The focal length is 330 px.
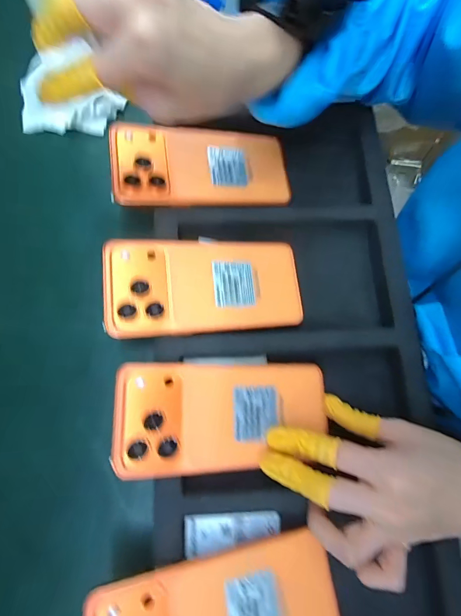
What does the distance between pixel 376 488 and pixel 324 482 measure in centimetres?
3.2

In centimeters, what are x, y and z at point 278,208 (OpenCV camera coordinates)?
(4.4, -9.1, 30.6)

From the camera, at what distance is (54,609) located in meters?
0.443

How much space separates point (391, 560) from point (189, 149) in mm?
349

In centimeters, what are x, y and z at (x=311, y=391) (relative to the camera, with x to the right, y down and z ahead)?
(6.6, 6.7, 26.9)

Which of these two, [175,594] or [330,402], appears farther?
[330,402]

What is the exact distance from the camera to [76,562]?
1.646 ft

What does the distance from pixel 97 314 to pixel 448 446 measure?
294mm

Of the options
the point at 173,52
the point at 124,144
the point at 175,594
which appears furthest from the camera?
the point at 124,144

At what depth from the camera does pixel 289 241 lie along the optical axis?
0.324 meters

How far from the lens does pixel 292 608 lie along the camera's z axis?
0.227m

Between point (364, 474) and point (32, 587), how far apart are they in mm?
529

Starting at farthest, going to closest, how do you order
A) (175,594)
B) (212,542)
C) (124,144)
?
1. (124,144)
2. (212,542)
3. (175,594)

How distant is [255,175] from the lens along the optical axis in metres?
0.320

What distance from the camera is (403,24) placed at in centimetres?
25.6

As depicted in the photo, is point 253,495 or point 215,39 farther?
point 253,495

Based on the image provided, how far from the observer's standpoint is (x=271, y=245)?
0.301 meters

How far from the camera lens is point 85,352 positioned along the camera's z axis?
0.293 metres

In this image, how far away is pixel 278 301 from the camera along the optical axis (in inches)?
11.44

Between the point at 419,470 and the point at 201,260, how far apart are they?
214 mm

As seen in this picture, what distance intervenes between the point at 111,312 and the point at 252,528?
0.197m

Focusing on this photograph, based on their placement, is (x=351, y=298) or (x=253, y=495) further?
(x=351, y=298)

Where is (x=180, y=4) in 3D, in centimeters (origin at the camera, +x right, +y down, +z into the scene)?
(-2.9, -17.2, 18.9)
